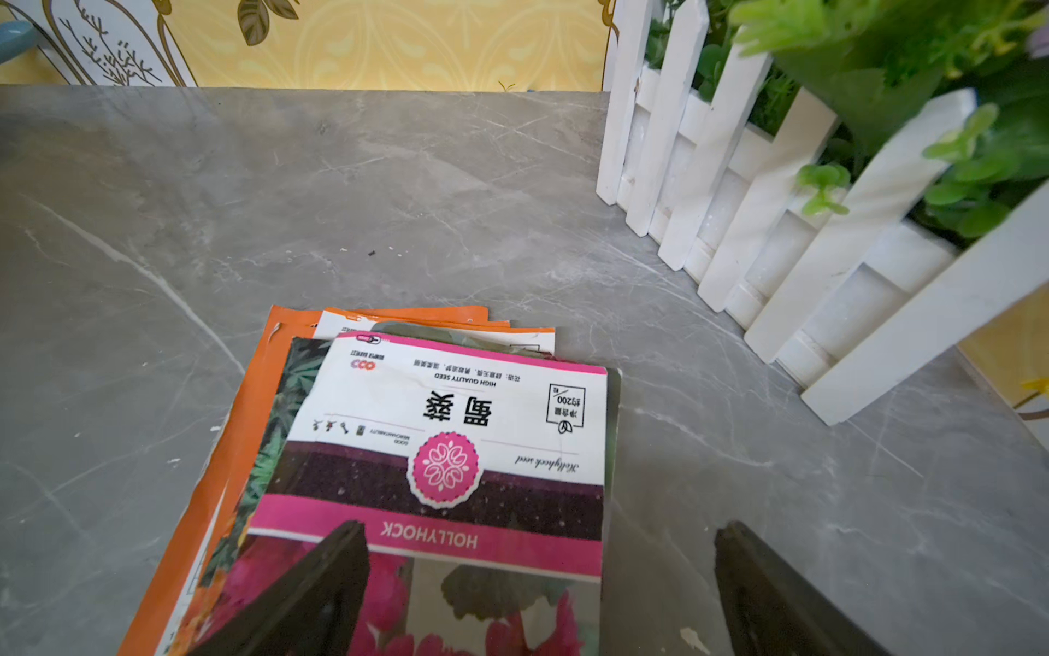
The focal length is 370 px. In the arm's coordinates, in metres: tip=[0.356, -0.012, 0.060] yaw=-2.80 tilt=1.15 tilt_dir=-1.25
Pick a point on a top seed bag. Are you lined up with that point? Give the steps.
Top seed bag: at (443, 443)
Spot straight below the gripper: (532, 567)
Offset right in the picture ≈ -0.035 m
Offset up in the picture ≈ 0.037 m
Picture right, in the arm's axes = (cos(yaw), sin(yaw)) = (cos(-2.80), sin(-2.80)) = (-0.942, -0.335)
Picture up, in the arm's axes = (-sin(yaw), cos(yaw)) = (0.335, -0.942)
Move = offset right × picture right + offset up × picture up = -0.035 × (-0.942, -0.335) + 0.037 × (0.335, -0.942) = (0.045, -0.023) m
Goal = tip + move = (0.356, -0.012) + (0.045, -0.023) = (0.401, -0.035) m
Distance to move = √(0.045² + (-0.023)²) = 0.051 m
Lined up (within 0.02 m)? 0.051 ≥ 0.02, so no
